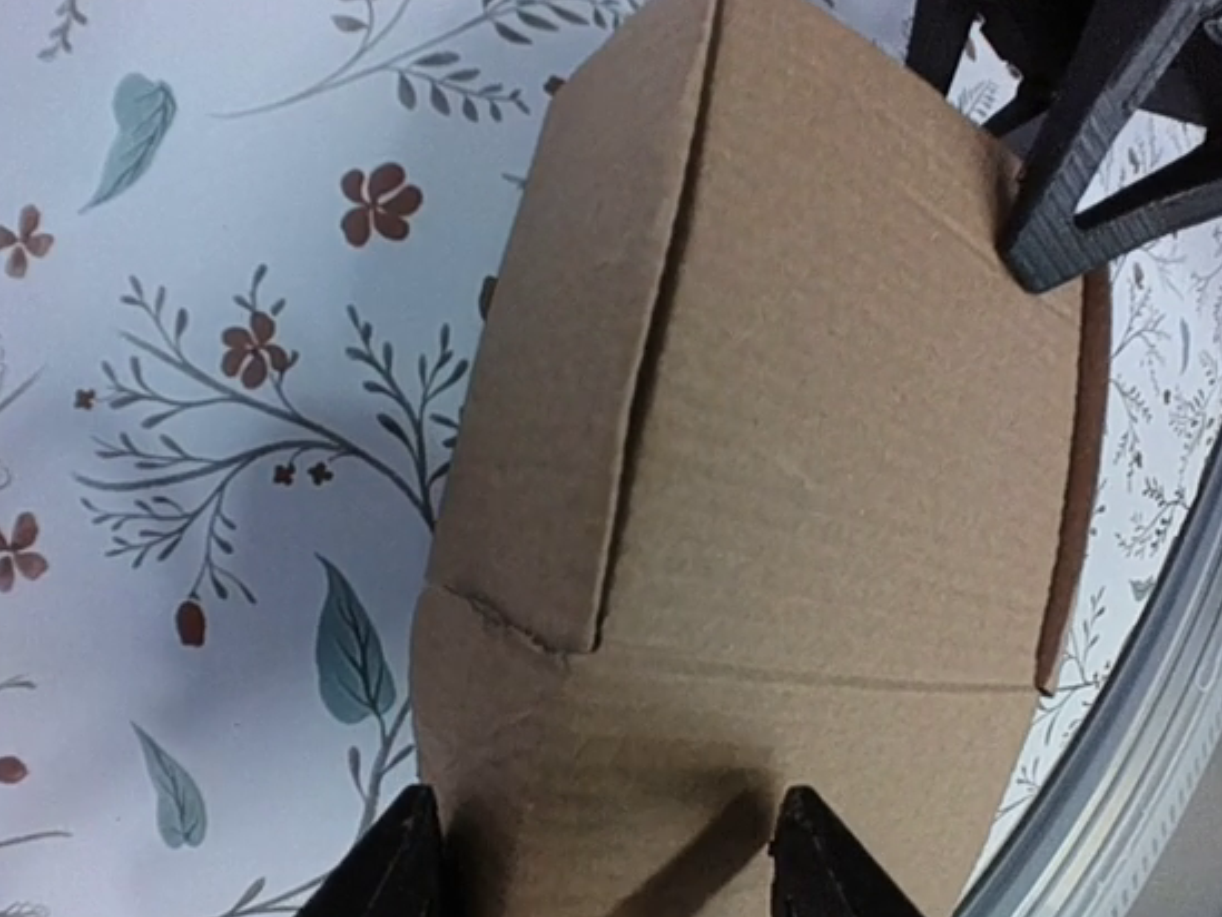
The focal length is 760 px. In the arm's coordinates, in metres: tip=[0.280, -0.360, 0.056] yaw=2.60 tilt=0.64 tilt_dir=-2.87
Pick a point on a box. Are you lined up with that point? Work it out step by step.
Box: pixel (793, 403)
Going straight down, the gripper lands at: (610, 827)
Error right in the image ≈ 0.022 m
Error up in the image ≈ 0.056 m
Image right, in the arm's axes = (cos(yaw), sin(yaw)) = (cos(2.60), sin(2.60)) = (-0.857, 0.516)
Image up, in the arm's axes = (-sin(yaw), cos(yaw)) = (-0.516, -0.857)
Move = error right × image right + error up × image up = 0.022 × (-0.857, 0.516) + 0.056 × (-0.516, -0.857) = (-0.048, -0.037) m
Target = tip + move = (0.280, -0.360) + (-0.048, -0.037) = (0.232, -0.397) m
Length of the move = √((-0.048)² + (-0.037)²) = 0.061 m
Lined up (within 0.02 m)? 0.061 ≥ 0.02, so no
